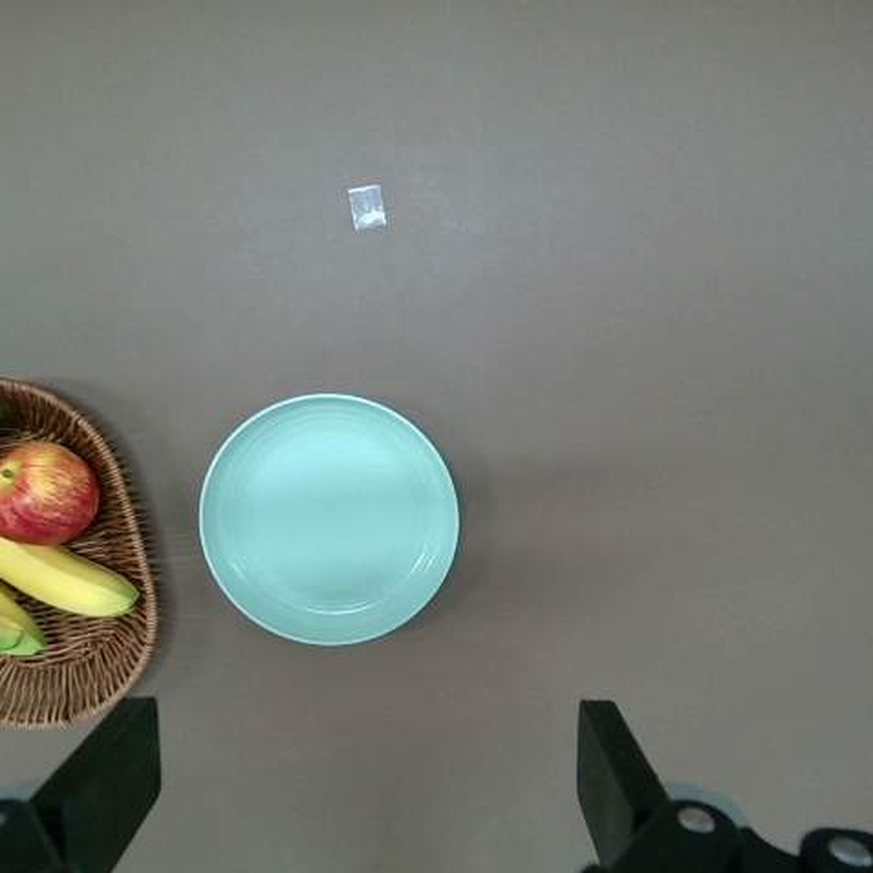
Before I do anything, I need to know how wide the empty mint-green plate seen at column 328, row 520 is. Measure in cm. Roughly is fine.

My estimate is 20 centimeters.

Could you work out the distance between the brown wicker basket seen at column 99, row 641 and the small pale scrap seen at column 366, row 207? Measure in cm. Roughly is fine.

About 41 centimeters.

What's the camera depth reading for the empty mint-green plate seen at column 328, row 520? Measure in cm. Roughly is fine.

It's 56 centimeters away.

